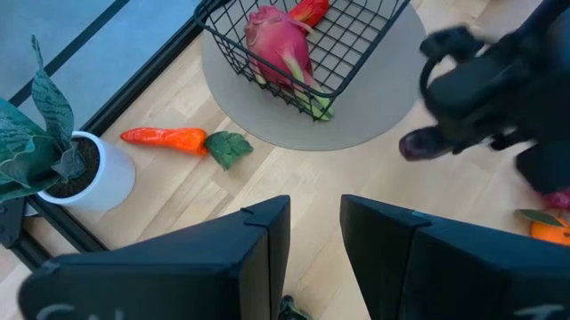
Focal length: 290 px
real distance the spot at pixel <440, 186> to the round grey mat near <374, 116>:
140 millimetres
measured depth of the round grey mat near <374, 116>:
446 millimetres
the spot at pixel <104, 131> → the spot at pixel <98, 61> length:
1360 millimetres
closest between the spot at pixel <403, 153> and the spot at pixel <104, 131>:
The spot at pixel <403, 153>
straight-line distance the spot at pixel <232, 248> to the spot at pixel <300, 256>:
359 millimetres
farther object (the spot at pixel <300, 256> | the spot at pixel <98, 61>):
The spot at pixel <98, 61>
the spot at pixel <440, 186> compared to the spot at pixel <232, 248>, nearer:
The spot at pixel <232, 248>
